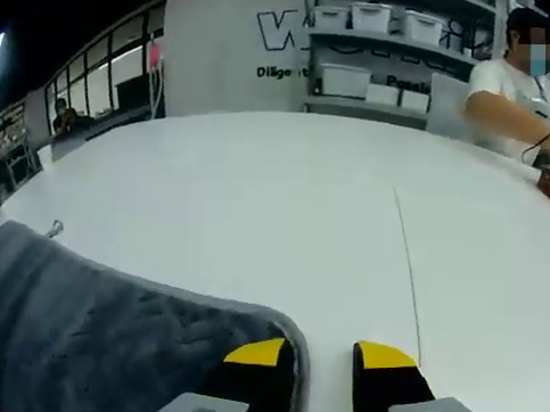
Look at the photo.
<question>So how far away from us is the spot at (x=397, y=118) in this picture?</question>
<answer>It's roughly 1.94 m from the lens.</answer>
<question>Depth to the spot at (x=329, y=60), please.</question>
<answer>About 2.00 m from the camera.</answer>
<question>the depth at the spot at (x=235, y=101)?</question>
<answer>Depth: 2.47 m.</answer>
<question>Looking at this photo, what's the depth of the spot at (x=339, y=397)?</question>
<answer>That's 0.09 m.</answer>
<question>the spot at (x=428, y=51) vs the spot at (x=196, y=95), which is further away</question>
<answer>It's the spot at (x=196, y=95).</answer>
